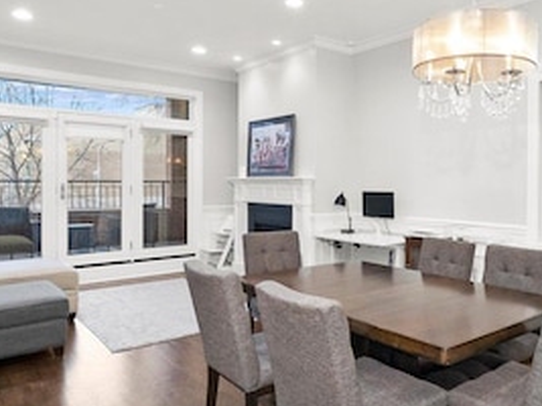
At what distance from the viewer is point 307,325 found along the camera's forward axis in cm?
181

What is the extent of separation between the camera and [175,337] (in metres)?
4.50

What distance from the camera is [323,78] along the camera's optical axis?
18.5ft

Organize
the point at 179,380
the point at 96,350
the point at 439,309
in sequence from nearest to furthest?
the point at 439,309, the point at 179,380, the point at 96,350

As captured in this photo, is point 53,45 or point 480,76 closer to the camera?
point 480,76

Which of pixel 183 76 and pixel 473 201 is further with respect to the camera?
pixel 183 76

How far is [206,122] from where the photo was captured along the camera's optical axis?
745 cm

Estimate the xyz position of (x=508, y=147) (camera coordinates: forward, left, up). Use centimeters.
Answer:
(407, -209, 49)

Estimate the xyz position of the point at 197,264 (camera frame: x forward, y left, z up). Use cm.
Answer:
(253, 31, -29)

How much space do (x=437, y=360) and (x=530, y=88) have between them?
2.93 m

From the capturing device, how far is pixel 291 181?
236 inches

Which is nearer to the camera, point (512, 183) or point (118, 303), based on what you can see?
point (512, 183)

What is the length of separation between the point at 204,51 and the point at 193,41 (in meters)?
0.40

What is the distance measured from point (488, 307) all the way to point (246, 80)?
210 inches

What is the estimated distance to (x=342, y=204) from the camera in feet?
18.8

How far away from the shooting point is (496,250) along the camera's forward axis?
2.90 m

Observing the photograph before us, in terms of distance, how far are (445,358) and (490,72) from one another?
162 centimetres

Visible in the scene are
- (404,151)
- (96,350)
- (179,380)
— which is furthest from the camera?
(404,151)

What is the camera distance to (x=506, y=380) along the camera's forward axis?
2.03 meters

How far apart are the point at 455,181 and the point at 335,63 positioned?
2.08 metres

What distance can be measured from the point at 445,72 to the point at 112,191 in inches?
217

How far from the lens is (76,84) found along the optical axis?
666 centimetres

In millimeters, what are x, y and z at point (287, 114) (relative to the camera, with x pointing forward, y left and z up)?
(6138, -265, 1075)
